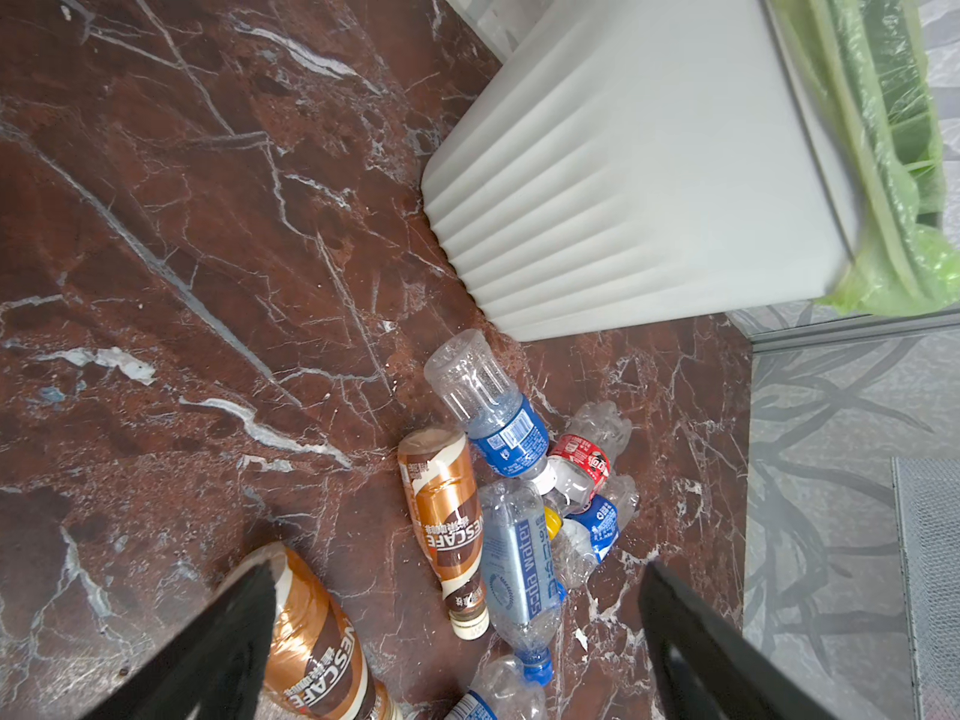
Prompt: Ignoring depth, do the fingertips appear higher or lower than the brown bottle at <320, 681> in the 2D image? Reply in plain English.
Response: In the 2D image, the fingertips appear higher than the brown bottle at <320, 681>.

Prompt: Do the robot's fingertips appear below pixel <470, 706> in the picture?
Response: No.

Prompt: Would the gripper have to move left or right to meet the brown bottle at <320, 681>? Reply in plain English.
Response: Pretty sure it's left.

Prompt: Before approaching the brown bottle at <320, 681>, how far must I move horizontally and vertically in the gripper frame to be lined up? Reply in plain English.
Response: It's 0.079 metres left and 0.181 metres down.

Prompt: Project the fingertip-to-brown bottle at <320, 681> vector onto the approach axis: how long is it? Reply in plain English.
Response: About 0.074 metres.

